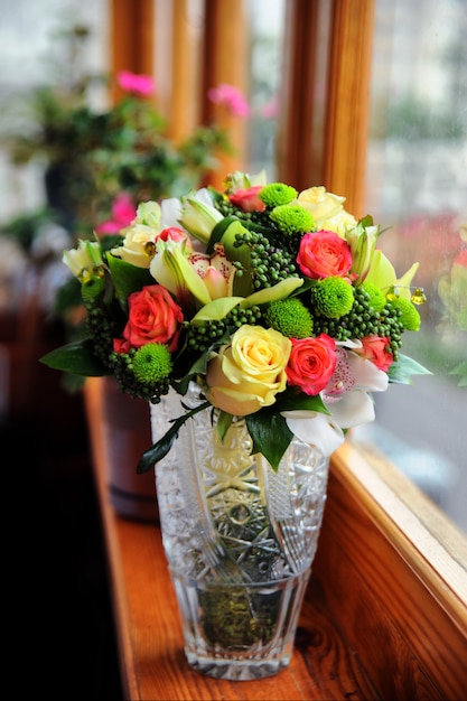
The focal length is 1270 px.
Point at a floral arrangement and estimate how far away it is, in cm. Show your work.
Location: (246, 312)
Endpoints: (82, 292), (418, 329)
Span in pixels = √((418 - 82)² + (329 - 292)²) = 338 px
Actual span ≈ 26.1 cm
Depth = focal length · actual span / span in pixels = 1270 · 26.1 / 338 = 98.1 cm
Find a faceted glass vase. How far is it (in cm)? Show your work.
Location: (236, 541)
Endpoints: (194, 384), (254, 678)
Span in pixels = √((254 - 194)² + (678 - 384)²) = 300 px
Actual span ≈ 25.7 cm
Depth = focal length · actual span / span in pixels = 1270 · 25.7 / 300 = 108.8 cm
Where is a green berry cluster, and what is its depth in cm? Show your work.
Location: (364, 321)
Endpoints: (314, 320), (403, 325)
Span in pixels = √((403 - 314)² + (325 - 320)²) = 89 px
Actual span ≈ 6.9 cm
Depth = focal length · actual span / span in pixels = 1270 · 6.9 / 89 = 98.5 cm
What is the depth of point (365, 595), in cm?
119.8
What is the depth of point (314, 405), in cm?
96.4
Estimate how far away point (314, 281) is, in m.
0.97
